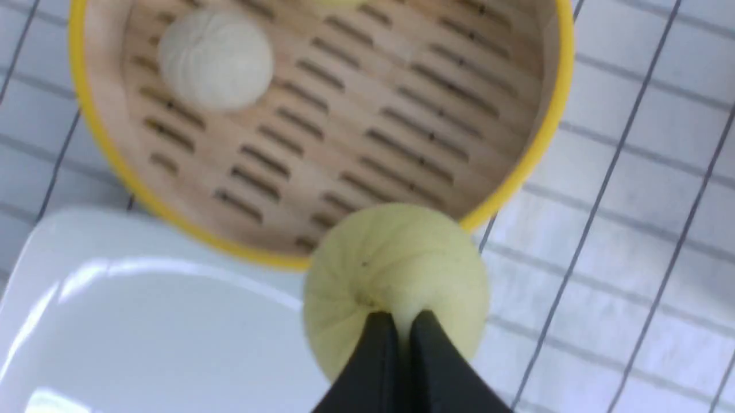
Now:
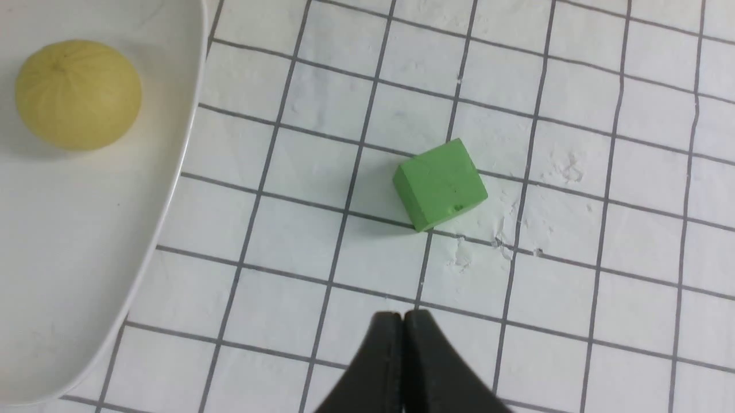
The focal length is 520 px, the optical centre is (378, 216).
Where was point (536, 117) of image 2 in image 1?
out of view
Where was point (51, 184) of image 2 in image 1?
out of view
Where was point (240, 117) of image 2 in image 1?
out of view
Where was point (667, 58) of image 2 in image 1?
out of view
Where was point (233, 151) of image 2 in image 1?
out of view
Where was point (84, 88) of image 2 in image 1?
out of view
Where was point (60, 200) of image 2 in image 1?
out of view
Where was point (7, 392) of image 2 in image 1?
out of view
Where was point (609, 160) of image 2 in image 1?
out of view
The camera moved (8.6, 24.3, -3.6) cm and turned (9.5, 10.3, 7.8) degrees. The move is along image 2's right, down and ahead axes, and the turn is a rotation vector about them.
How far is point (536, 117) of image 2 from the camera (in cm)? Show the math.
Match in image 1: out of view, so can't triangulate
Depth: about 30.7 cm
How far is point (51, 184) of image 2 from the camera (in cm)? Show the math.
Match in image 1: out of view, so can't triangulate
Depth: about 26.9 cm
